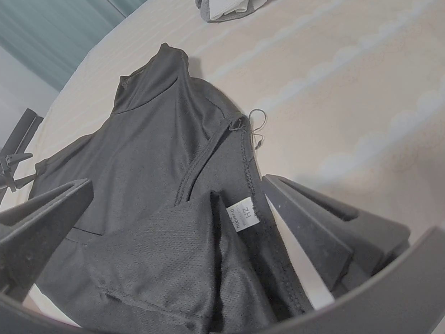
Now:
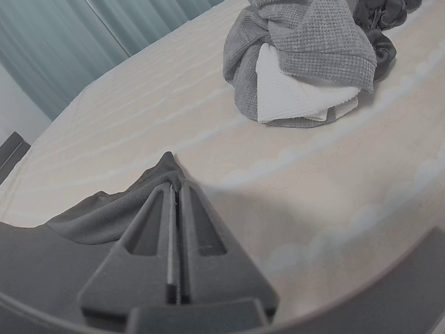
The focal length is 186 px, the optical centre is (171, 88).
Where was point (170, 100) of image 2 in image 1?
[162, 30]
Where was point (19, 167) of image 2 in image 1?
[42, 125]
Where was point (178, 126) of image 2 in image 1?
[168, 40]
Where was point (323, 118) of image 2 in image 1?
[245, 9]
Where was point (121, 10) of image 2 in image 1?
out of view
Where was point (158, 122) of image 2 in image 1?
[155, 44]
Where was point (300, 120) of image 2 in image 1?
[233, 14]
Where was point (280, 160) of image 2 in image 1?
[222, 34]
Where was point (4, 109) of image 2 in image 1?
[14, 89]
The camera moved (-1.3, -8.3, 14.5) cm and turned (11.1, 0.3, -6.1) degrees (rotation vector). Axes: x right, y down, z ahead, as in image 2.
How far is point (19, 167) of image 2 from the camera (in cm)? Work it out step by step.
Match in image 1: (42, 125)
Lens distortion: too large to triangulate
Estimated depth ≈ 70.8 cm
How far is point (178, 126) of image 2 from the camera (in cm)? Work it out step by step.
Match in image 1: (168, 40)
Lens distortion: small
Corrected for the turn = (168, 40) rotated by (-11.1, -0.3, 6.1) degrees = (170, 77)
Parallax in y = 77 - 126 = -49 px
Pixels from centre = 77 - 88 = -11 px
Depth = (focal length × move down - pixels from centre × move ahead) / parallax = (186 × (-8.3) - (-11) × 14.5) / (-49) = (-1543.8 - (-159.5)) / (-49) = -1384.3 / (-49) = 28.3 cm
